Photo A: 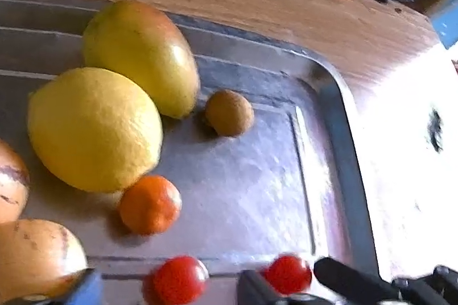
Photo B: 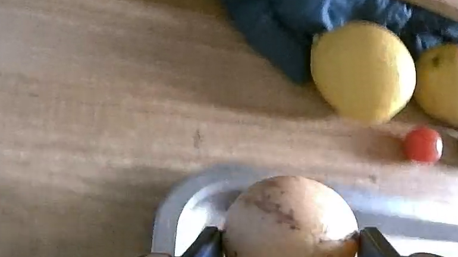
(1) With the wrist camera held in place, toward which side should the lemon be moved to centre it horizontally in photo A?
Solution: right
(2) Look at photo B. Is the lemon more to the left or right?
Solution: right
